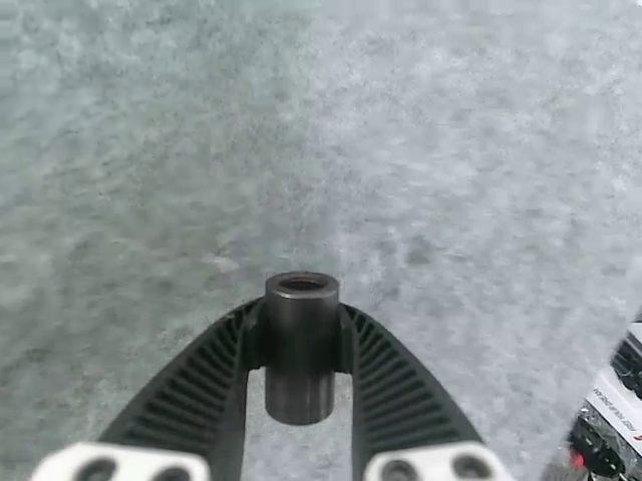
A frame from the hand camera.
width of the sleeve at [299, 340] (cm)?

About 2.1 cm

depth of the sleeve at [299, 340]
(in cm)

About 11.4 cm

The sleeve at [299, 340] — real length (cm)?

About 4.1 cm

